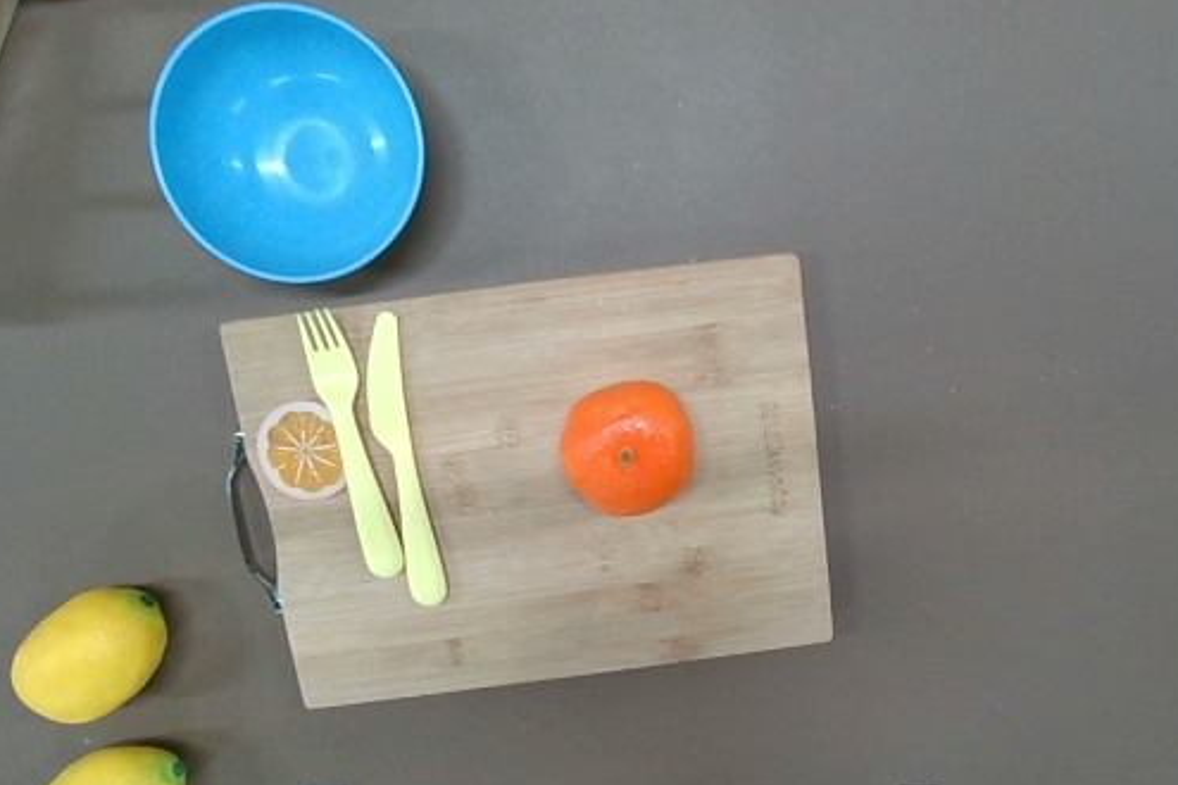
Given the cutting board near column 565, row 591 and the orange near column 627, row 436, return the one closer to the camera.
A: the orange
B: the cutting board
A: the orange
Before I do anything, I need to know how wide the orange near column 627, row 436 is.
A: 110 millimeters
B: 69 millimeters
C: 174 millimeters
B: 69 millimeters
